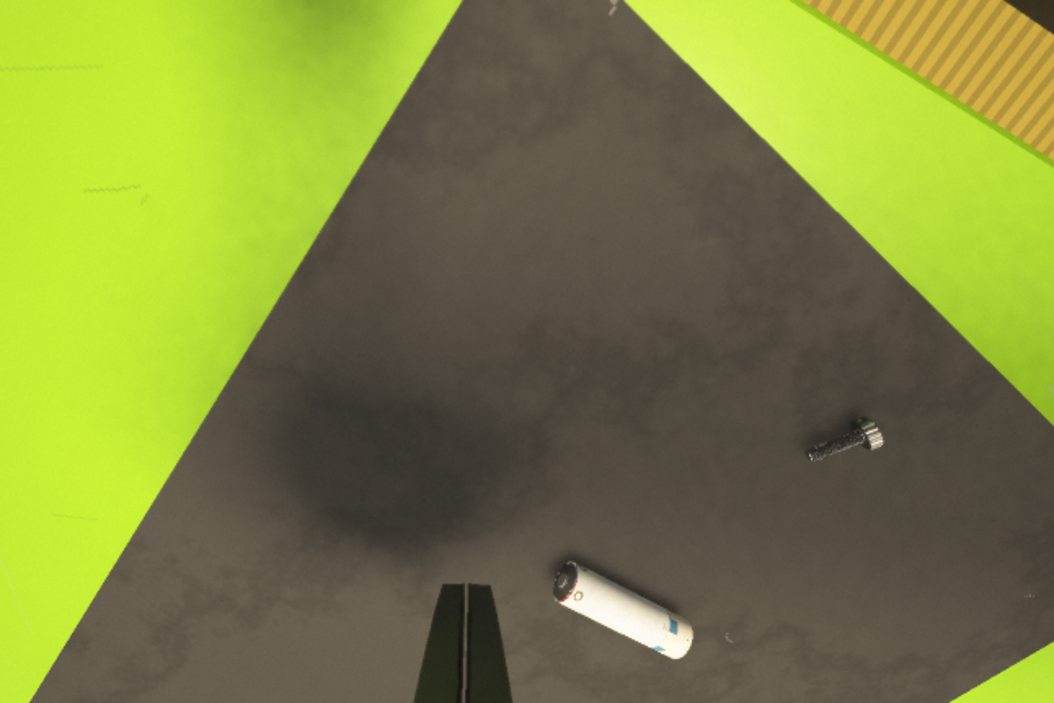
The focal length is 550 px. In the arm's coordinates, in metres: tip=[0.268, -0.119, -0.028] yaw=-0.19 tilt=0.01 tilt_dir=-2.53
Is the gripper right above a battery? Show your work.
Battery: at (622, 610)
Spot straight below the gripper: (469, 512)
Gap right in the image ≈ 0.053 m
Gap up in the image ≈ -0.030 m
Image right, in the arm's axes = (cos(yaw), sin(yaw)) = (cos(-0.19), sin(-0.19)) = (0.982, -0.189)
Image up, in the arm's axes = (-sin(yaw), cos(yaw)) = (0.189, 0.982)
Move = gap right * image right + gap up * image up = 0.053 * (0.982, -0.189) + (-0.030) * (0.189, 0.982) = (0.046, -0.039) m
New position = tip + move = (0.268, -0.119) + (0.046, -0.039) = (0.314, -0.158) m
Length of the move = sqrt(0.046^2 + (-0.039)^2) = 0.060 m
Lined up (within 0.02 m)? 0.060 >= 0.02, so no
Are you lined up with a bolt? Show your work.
Bolt: at (859, 434)
Spot straight below the gripper: (469, 512)
Gap right in the image ≈ 0.115 m
Gap up in the image ≈ 0.035 m
Image right, in the arm's axes = (cos(yaw), sin(yaw)) = (cos(-0.19), sin(-0.19)) = (0.982, -0.189)
Image up, in the arm's axes = (-sin(yaw), cos(yaw)) = (0.189, 0.982)
Move = gap right * image right + gap up * image up = 0.115 * (0.982, -0.189) + 0.035 * (0.189, 0.982) = (0.120, 0.013) m
New position = tip + move = (0.268, -0.119) + (0.120, 0.013) = (0.388, -0.106) m
Length of the move = sqrt(0.120^2 + 0.013^2) = 0.121 m
Lined up (within 0.02 m)? 0.121 >= 0.02, so no
